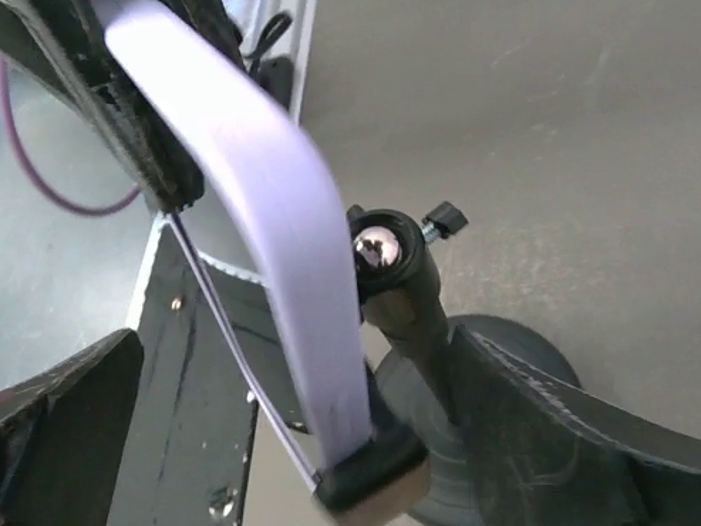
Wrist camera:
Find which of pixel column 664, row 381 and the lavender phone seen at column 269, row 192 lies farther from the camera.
pixel column 664, row 381
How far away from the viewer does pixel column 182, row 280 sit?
41.6 cm
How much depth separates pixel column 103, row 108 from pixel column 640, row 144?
23.7 cm
